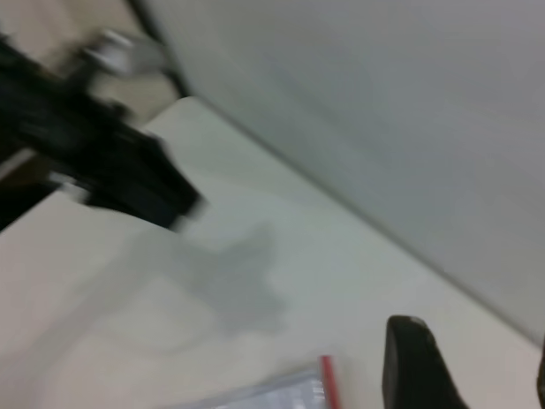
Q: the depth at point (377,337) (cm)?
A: 61.0 centimeters
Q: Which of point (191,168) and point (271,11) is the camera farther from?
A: Point (191,168)
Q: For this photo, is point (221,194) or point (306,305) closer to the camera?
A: Point (306,305)
